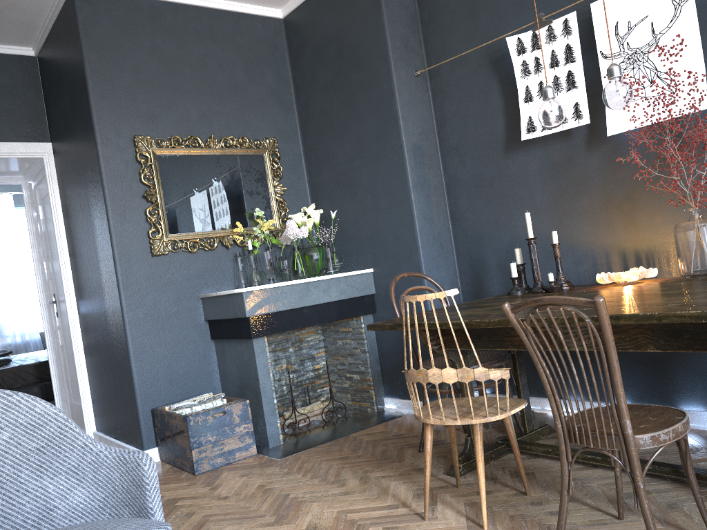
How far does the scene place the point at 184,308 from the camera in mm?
3979

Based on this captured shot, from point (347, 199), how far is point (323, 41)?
3.67 ft

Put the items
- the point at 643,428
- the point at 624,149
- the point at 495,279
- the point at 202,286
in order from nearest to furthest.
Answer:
the point at 643,428
the point at 624,149
the point at 495,279
the point at 202,286

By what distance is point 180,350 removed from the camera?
394 centimetres

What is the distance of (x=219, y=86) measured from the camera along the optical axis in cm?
427

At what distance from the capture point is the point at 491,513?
2.28 meters

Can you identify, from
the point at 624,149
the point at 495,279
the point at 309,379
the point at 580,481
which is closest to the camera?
the point at 580,481

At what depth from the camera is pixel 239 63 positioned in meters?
4.38

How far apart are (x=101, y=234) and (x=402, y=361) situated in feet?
6.88

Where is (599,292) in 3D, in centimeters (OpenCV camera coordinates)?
(102, 8, 254)

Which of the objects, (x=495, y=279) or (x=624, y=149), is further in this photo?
(x=495, y=279)

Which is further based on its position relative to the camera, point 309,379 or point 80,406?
point 80,406

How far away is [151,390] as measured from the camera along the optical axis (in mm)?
3801

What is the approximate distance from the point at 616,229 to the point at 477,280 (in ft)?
3.19

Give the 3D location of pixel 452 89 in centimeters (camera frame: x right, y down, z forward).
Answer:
(62, -115, 380)

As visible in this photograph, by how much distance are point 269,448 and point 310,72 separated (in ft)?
8.65

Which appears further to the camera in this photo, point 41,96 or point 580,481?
point 41,96

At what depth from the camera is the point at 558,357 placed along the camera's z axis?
3.44 metres

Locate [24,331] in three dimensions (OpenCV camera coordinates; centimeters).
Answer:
(-454, 79, 846)

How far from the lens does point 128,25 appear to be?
12.9ft

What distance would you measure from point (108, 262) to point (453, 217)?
2205 mm

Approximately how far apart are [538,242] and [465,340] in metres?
1.10

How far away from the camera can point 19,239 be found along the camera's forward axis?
892 cm
